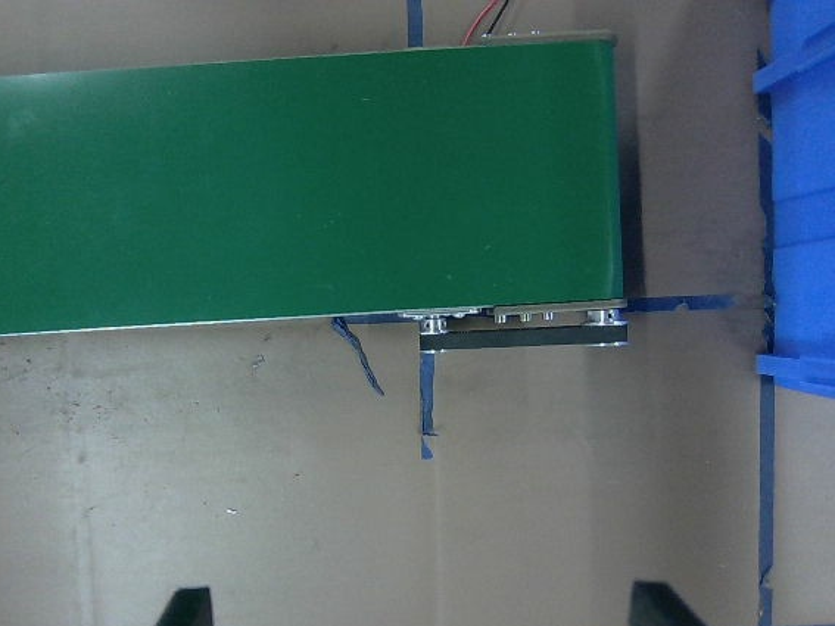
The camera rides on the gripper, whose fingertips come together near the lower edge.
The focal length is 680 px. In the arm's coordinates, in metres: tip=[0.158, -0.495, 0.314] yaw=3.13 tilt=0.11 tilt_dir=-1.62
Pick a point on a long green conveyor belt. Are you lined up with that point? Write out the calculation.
Long green conveyor belt: pixel (424, 177)
Going straight down, the gripper lands at: (384, 436)
Gap right in the image ≈ 0.026 m
Gap up in the image ≈ 0.160 m
Image right, in the arm's axes = (cos(yaw), sin(yaw)) = (cos(3.13), sin(3.13)) = (-1.000, 0.012)
Image up, in the arm's axes = (-sin(yaw), cos(yaw)) = (-0.012, -1.000)
Move = gap right * image right + gap up * image up = 0.026 * (-1.000, 0.012) + 0.160 * (-0.012, -1.000) = (-0.028, -0.160) m
Goal = tip + move = (0.158, -0.495) + (-0.028, -0.160) = (0.130, -0.655) m
Distance to move = sqrt((-0.028)^2 + (-0.160)^2) = 0.162 m
Lined up (within 0.02 m)? 0.162 >= 0.02, so no
